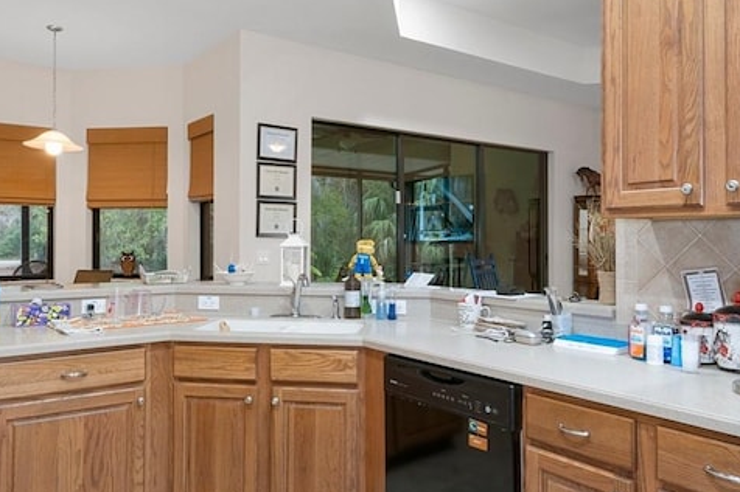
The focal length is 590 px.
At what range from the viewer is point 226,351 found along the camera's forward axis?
2.49m

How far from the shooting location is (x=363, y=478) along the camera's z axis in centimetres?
243

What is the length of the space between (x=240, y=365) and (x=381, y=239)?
3.21m

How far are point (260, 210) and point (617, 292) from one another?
304 centimetres

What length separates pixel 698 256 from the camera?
2108 mm

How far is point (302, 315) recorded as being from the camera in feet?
10.1

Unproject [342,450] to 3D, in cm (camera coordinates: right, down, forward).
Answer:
(-11, 84, 243)

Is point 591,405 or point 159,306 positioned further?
point 159,306

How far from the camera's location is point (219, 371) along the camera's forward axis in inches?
98.4

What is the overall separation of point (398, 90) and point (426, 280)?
2.80 metres

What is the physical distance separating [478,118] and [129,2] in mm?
3481

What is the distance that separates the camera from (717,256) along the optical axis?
2064 millimetres

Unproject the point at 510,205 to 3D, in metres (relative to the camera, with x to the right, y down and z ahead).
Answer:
(1.56, -0.45, 6.65)

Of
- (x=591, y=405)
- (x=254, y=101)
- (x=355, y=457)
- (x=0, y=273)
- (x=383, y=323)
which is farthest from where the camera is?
(x=0, y=273)

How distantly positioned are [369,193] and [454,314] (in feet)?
8.86

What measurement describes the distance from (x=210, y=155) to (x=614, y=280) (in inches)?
147

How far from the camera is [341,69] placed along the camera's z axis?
5081 millimetres

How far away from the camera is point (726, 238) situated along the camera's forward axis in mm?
2043

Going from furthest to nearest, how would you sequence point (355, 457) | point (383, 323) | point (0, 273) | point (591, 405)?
point (0, 273), point (383, 323), point (355, 457), point (591, 405)

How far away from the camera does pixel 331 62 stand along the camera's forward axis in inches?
198

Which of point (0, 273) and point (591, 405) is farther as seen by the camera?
point (0, 273)

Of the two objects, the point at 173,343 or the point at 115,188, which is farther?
the point at 115,188

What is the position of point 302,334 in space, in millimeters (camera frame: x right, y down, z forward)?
(-287, 372, 2472)
